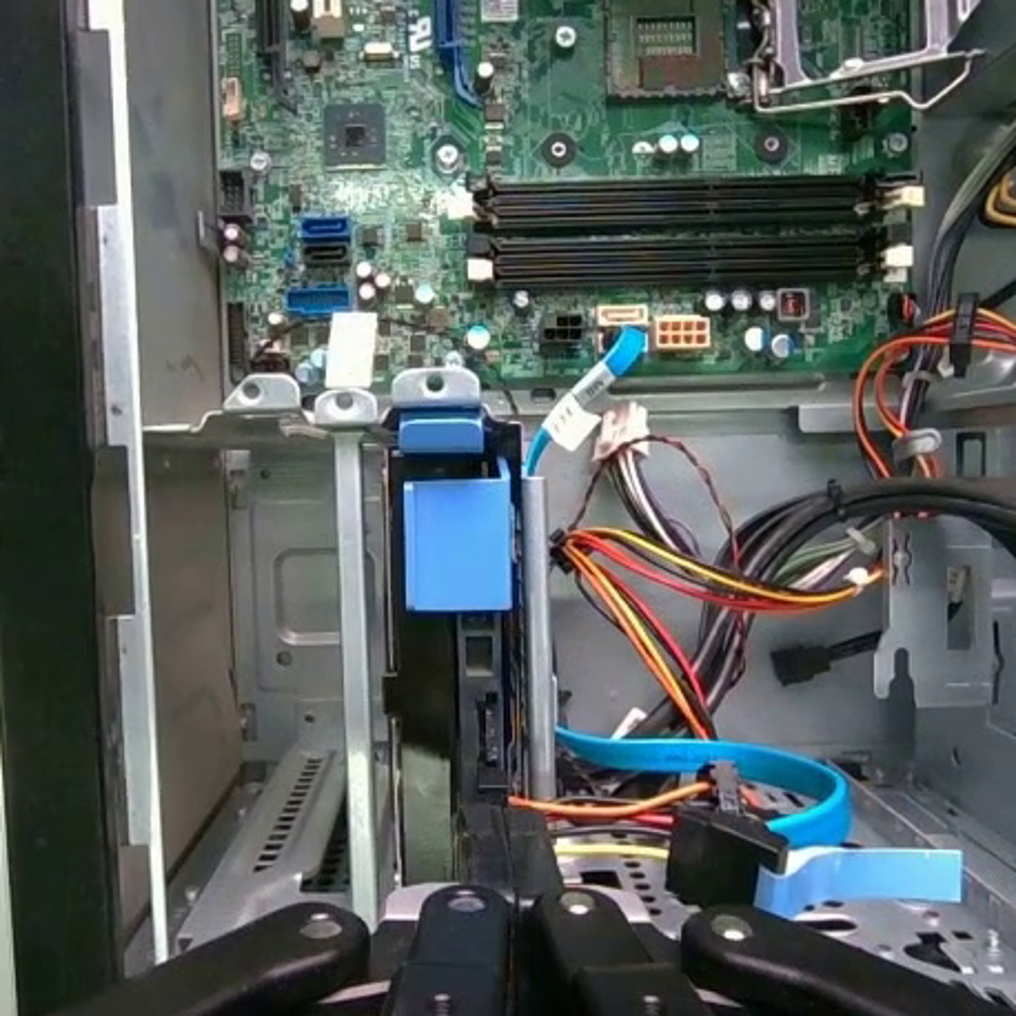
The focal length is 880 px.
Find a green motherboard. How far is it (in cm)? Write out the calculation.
Position in the image: (473, 151)
Endpoints: (220, 174), (906, 174)
Apparent span = 906 − 220 = 686 px
Actual span ≈ 23.5 cm
Distance = focal length × actual span ÷ apparent span = 880 × 23.5 ÷ 686 = 30.1 cm
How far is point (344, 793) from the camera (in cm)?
27.8
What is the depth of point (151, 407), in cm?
24.6
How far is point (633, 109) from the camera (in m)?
0.308
